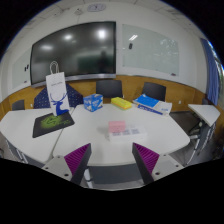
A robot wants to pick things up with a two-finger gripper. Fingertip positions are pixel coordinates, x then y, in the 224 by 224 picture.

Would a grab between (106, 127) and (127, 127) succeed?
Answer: Yes

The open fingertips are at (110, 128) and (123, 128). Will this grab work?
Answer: No

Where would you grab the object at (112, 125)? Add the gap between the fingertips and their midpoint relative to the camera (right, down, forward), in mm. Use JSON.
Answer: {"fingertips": [[106, 129], [126, 128]], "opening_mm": 85, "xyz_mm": [20, 70, 355]}

